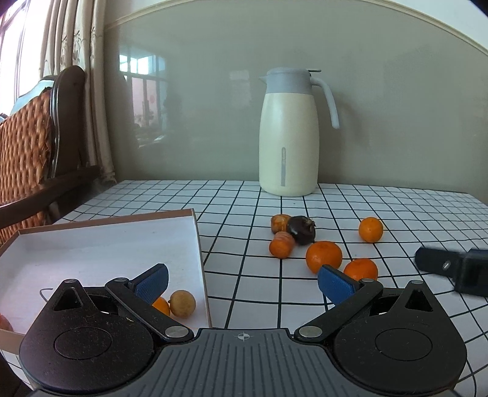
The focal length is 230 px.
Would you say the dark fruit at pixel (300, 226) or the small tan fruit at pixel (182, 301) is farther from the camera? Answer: the dark fruit
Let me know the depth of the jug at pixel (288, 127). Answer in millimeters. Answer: 414 mm
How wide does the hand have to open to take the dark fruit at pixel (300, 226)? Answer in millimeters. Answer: 39 mm
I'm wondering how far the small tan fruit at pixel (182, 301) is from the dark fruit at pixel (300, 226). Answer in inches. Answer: 7.1 in
